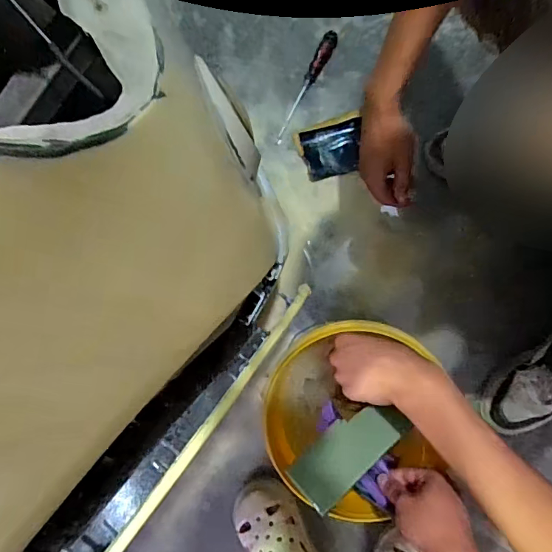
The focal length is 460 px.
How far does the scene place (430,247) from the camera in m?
0.806

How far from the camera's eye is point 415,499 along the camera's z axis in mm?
486

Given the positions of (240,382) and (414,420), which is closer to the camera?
(240,382)

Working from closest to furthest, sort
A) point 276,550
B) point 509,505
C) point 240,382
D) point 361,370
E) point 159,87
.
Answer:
point 159,87 < point 240,382 < point 509,505 < point 361,370 < point 276,550

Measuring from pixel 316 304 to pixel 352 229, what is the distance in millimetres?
160

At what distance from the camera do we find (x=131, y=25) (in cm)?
30.5

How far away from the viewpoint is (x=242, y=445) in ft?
2.844

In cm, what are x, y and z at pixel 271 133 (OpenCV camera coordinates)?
(-0.8, -27.9, 89.4)

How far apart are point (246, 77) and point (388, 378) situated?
67.5 centimetres

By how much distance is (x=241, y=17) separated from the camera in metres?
0.917

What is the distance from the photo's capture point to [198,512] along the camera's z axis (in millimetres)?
892

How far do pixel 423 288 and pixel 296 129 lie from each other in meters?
0.386

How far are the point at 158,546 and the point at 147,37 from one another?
919 millimetres

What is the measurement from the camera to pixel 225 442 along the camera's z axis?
2.898 ft

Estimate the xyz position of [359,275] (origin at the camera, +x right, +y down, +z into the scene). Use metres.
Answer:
(0.159, -0.001, 0.863)

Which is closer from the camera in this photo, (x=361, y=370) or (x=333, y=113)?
(x=361, y=370)

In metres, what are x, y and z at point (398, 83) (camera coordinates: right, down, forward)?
(0.154, -0.242, 0.573)

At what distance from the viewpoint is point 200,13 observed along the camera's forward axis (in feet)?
3.062

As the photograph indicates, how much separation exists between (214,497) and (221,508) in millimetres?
25

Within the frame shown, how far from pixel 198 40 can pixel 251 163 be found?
63.0 centimetres

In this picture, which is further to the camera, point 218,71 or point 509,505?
point 218,71

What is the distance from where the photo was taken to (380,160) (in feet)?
2.067

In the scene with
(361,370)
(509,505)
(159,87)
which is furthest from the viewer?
(361,370)
